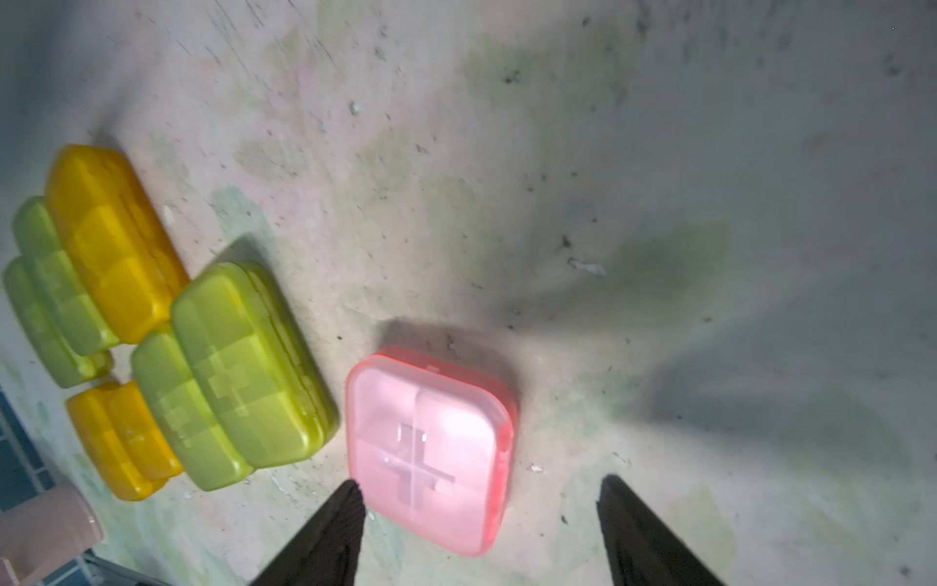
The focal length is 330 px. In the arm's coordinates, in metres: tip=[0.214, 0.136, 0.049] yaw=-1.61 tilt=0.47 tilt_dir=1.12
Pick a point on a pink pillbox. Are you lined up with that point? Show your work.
Pink pillbox: pixel (428, 445)
Where the gripper would land: (500, 441)
Gap right in the image ≈ -0.029 m
Gap up in the image ≈ -0.010 m
Image right, in the arm's axes = (cos(yaw), sin(yaw)) = (cos(-1.61), sin(-1.61)) = (-0.039, -0.999)
Image up, in the arm's axes = (-sin(yaw), cos(yaw)) = (0.999, -0.039)
Move = gap right · image right + gap up · image up = -0.029 · (-0.039, -0.999) + (-0.010) · (0.999, -0.039) = (-0.009, 0.029) m
Goal = tip + move = (0.214, 0.136) + (-0.009, 0.029) = (0.205, 0.165) m
Distance to move = √((-0.009)² + 0.029²) = 0.030 m
Lined up (within 0.02 m)? 0.030 ≥ 0.02, so no
